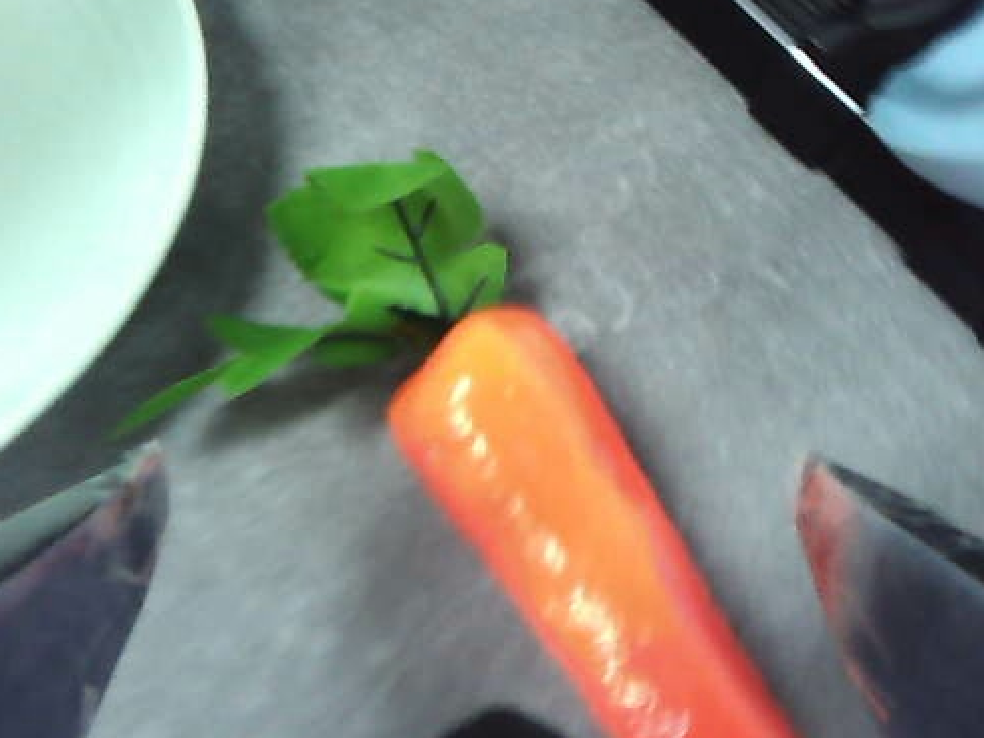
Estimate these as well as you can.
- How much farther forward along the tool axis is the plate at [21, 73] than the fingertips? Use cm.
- 11.8 cm.
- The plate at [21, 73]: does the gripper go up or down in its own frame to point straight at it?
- Up.
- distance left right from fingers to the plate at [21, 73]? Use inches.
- Left by 4.6 in.
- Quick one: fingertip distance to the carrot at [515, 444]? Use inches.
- 1.4 in.
